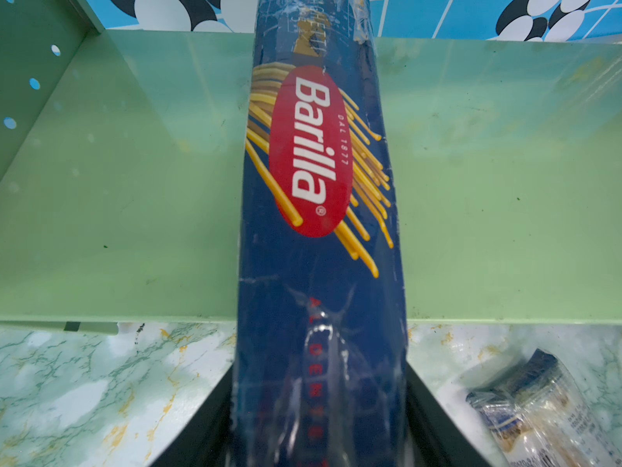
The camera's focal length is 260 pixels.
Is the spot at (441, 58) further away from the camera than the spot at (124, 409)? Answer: no
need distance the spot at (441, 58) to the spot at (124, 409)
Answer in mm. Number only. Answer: 352
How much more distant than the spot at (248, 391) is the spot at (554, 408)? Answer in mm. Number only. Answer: 122
